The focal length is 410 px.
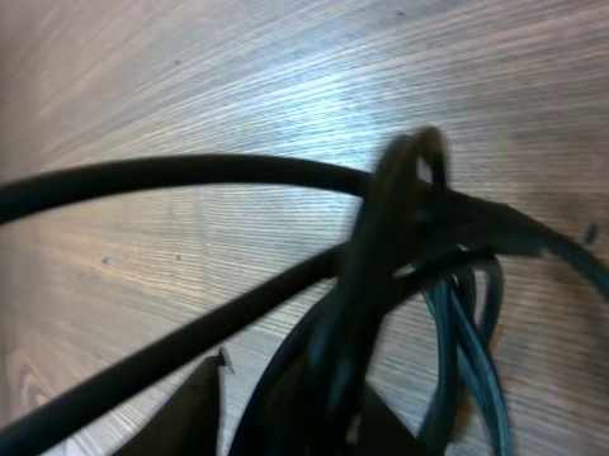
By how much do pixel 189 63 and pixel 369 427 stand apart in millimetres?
271

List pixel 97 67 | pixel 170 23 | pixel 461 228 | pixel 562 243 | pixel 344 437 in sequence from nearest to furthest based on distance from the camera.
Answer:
pixel 344 437, pixel 461 228, pixel 562 243, pixel 170 23, pixel 97 67

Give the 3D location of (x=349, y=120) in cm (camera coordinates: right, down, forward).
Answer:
(2.1, -5.0, 19.5)

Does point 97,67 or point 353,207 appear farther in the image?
point 97,67

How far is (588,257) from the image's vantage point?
0.133 m

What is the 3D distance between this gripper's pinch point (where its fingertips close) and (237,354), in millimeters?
180

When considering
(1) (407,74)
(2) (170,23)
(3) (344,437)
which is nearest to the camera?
(3) (344,437)

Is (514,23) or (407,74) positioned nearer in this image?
(514,23)

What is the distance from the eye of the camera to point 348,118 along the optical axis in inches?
7.69

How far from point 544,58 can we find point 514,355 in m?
0.105

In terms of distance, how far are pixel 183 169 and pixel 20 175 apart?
2.103ft

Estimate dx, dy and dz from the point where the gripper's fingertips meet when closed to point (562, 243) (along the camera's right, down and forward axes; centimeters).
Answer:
(8.7, -3.0, 3.9)

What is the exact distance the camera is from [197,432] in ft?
0.213

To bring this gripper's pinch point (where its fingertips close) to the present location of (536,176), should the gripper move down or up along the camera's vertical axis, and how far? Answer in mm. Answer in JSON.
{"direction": "up", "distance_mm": 52}

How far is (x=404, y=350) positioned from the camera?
18.5 centimetres

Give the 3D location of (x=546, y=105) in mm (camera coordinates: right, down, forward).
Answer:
(81, -41, 143)

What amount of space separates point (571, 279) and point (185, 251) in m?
0.233

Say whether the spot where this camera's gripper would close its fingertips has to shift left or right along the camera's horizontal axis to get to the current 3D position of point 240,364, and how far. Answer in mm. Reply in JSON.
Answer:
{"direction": "left", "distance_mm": 36}

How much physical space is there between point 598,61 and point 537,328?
90mm

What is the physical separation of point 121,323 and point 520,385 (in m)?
0.340

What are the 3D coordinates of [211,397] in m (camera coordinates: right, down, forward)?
(-0.017, 0.031, 0.075)

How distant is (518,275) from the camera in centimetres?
15.2

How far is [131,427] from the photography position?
38.1 centimetres

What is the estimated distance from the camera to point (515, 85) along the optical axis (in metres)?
0.149

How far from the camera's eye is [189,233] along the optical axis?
291 mm

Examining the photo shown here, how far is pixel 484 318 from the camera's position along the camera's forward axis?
0.518ft

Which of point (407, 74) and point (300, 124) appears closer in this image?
point (407, 74)
